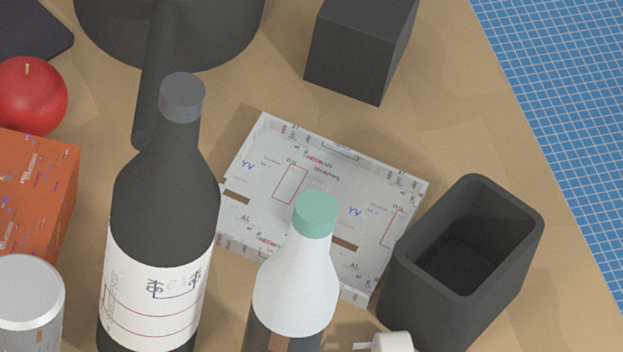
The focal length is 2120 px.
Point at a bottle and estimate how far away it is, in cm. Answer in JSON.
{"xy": [297, 283], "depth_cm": 147.6}
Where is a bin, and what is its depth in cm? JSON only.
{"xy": [461, 263], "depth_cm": 171.3}
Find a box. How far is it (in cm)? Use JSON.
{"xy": [359, 46], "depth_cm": 175.7}
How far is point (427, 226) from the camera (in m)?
1.639
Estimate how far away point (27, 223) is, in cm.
159.1
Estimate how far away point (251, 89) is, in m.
1.798
